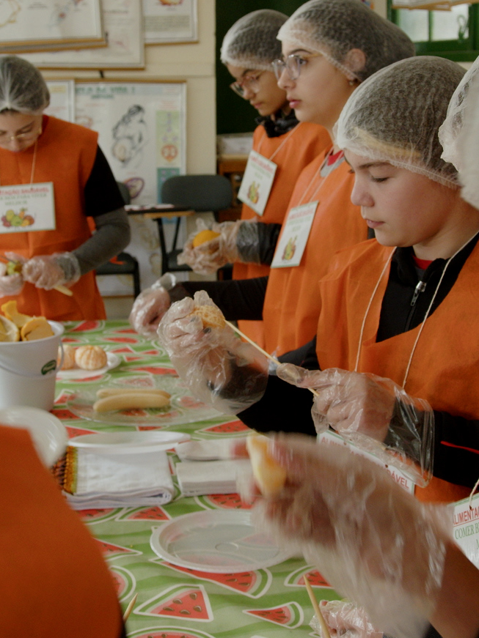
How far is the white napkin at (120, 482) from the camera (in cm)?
180.0
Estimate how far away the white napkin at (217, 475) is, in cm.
178.2
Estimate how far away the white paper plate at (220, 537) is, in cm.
157.7
